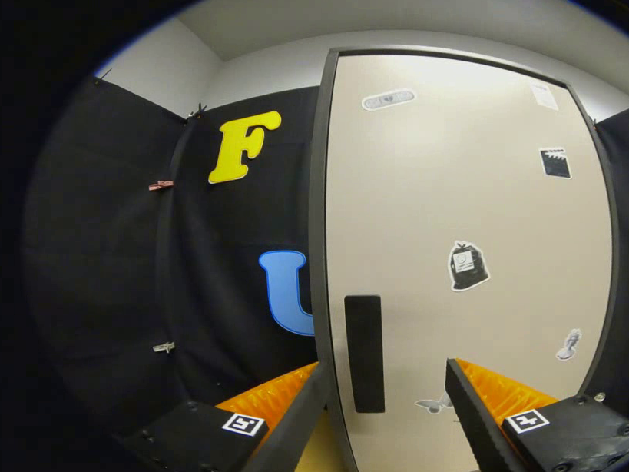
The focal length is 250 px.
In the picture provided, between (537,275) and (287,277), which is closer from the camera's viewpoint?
(537,275)

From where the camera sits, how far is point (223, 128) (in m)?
0.905

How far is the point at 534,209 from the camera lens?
17.0 centimetres

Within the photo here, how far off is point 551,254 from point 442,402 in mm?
208

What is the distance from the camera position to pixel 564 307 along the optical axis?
0.490 ft

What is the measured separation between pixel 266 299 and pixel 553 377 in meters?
0.713

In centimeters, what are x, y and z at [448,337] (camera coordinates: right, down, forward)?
(11.4, 10.4, 18.2)

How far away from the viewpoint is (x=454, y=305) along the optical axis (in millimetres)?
184

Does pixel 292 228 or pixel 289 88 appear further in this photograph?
pixel 289 88

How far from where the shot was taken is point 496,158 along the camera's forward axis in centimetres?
18.4

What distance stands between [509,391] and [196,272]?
912mm

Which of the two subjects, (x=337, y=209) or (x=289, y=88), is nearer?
(x=337, y=209)

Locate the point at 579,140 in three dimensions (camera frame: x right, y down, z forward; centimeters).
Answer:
(29.4, -15.1, 15.0)

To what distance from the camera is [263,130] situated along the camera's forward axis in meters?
0.842

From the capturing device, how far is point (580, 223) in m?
0.150

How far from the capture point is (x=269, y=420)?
0.254 feet

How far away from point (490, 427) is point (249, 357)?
820 millimetres

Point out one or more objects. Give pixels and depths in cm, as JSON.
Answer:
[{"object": "black vertical handle", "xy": [363, 353], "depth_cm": 19.6}, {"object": "tall shoe cabinet", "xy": [467, 201], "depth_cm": 18.9}]
